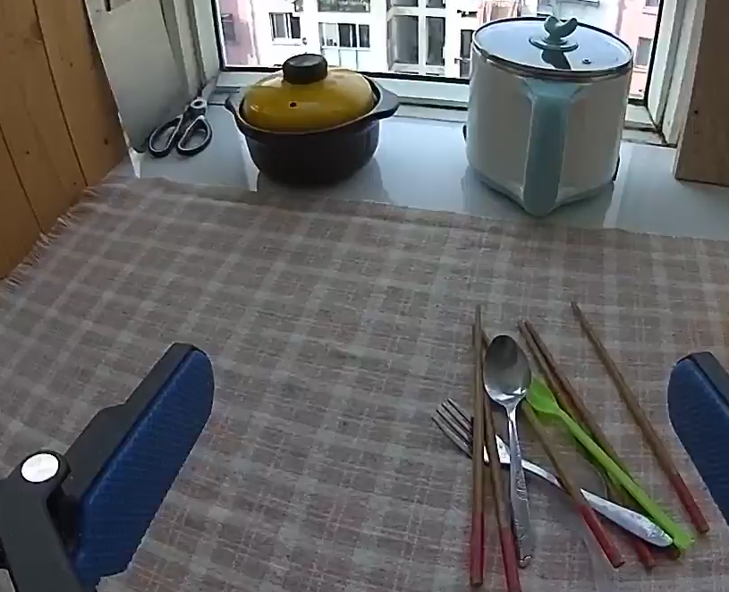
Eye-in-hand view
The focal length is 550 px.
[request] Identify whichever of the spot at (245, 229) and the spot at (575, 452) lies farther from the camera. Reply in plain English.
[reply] The spot at (245, 229).
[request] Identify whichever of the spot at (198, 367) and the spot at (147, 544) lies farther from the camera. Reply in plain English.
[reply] The spot at (147, 544).
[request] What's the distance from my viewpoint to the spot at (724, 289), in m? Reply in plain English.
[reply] It's roughly 0.425m from the lens.
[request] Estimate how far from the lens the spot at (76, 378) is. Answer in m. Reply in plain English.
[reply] Somewhere near 0.413m.
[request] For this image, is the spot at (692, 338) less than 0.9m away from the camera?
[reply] Yes.
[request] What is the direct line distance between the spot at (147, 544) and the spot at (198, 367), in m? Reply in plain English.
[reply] 0.277m or so.
